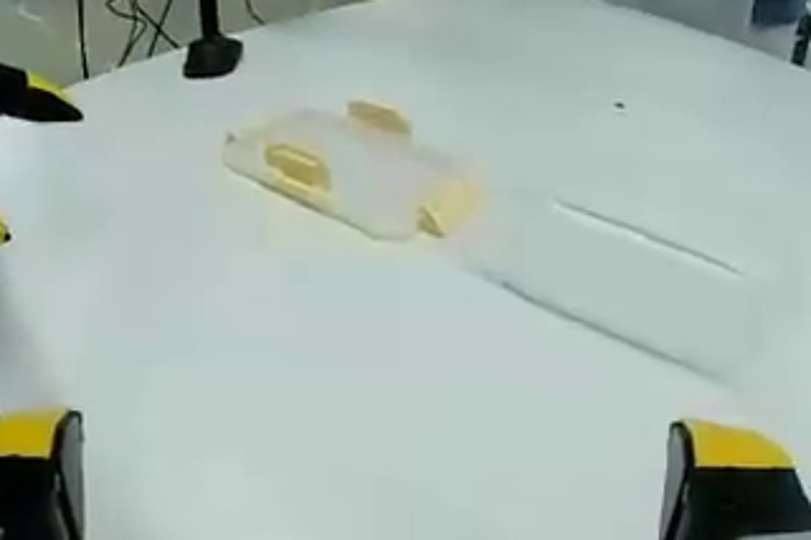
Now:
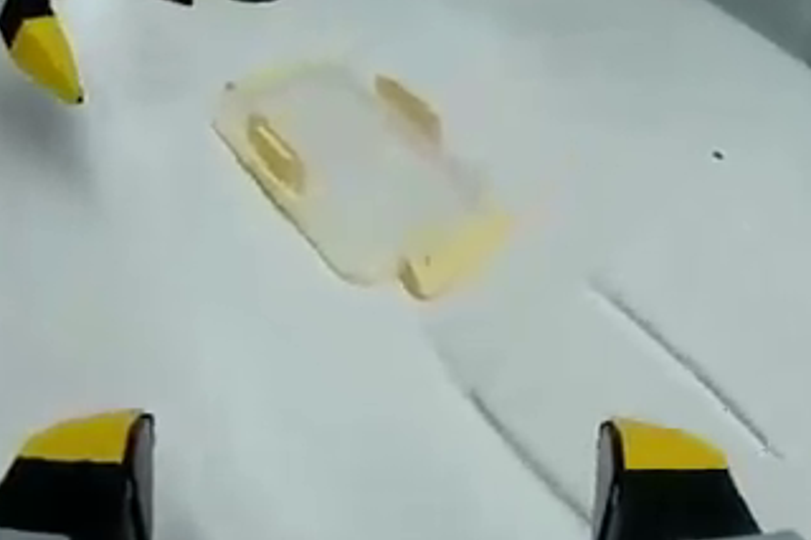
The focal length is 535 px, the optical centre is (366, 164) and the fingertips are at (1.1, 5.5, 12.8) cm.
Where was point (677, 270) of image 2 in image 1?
[622, 183]
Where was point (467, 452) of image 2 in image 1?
[519, 319]
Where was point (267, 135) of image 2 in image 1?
[289, 155]
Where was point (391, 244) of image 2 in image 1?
[409, 207]
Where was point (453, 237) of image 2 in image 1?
[446, 194]
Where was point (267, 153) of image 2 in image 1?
[292, 168]
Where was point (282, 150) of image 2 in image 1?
[307, 161]
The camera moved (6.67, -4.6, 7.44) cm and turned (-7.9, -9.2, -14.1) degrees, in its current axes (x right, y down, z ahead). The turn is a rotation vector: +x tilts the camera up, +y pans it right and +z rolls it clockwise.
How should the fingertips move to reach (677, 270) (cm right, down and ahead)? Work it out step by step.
In image 1: (622, 183)
Lens distortion: too large to triangulate
Depth ≈ 28.1 cm
Right of the camera ≈ 18.9 cm
Down from the camera ≈ 6.4 cm
From the fingertips = (right, down, depth) − fingertips = (18.9, 6.4, 28.1) − (1.1, 5.5, 12.8) = (17.8, 0.9, 15.3) cm
If I closed now, would that point be between the fingertips? no
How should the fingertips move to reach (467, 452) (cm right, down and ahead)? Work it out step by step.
In image 1: (519, 319)
Lens distortion: too large to triangulate
Depth ≈ 19.0 cm
Right of the camera ≈ 4.1 cm
Down from the camera ≈ 11.6 cm
From the fingertips = (right, down, depth) − fingertips = (4.1, 11.6, 19.0) − (1.1, 5.5, 12.8) = (3.0, 6.1, 6.2) cm
If I closed now, would that point be between the fingertips? no
